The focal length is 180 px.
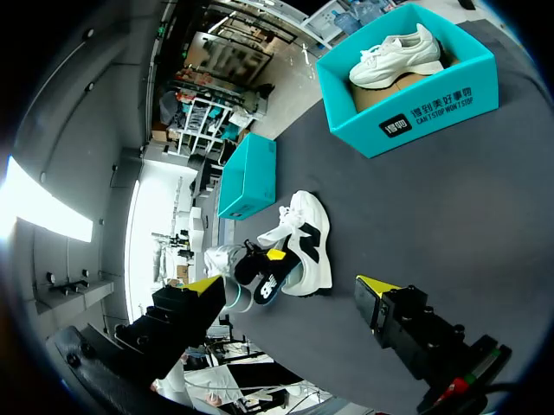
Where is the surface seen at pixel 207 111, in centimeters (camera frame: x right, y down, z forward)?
(-162.4, -196.5, 287.5)

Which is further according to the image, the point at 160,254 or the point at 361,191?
the point at 160,254

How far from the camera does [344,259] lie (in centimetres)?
41.6

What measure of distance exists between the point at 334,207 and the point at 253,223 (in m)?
0.494

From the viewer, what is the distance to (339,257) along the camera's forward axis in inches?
16.84

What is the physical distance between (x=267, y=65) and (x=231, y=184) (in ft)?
15.521

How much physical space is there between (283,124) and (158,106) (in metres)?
3.367

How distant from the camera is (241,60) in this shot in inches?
135.52

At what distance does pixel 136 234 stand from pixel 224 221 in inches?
151.96

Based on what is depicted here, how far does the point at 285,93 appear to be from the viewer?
2552 mm

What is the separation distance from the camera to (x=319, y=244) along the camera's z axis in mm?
450

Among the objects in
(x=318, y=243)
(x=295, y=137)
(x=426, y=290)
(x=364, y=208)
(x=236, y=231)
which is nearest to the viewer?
(x=426, y=290)

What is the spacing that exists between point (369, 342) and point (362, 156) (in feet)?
1.470

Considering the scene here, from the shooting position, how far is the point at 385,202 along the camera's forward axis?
349 millimetres

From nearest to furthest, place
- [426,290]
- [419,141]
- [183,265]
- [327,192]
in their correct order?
[426,290], [419,141], [327,192], [183,265]

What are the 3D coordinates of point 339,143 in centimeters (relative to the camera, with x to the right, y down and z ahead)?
(13.8, -19.6, 47.7)

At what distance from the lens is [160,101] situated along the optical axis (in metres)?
2.118

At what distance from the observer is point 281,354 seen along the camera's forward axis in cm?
53.8

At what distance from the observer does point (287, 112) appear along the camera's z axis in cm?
235.3

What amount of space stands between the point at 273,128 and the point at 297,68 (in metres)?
1.269

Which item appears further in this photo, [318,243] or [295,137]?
[295,137]

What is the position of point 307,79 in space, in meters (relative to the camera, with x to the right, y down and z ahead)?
(0.243, -1.925, 2.114)
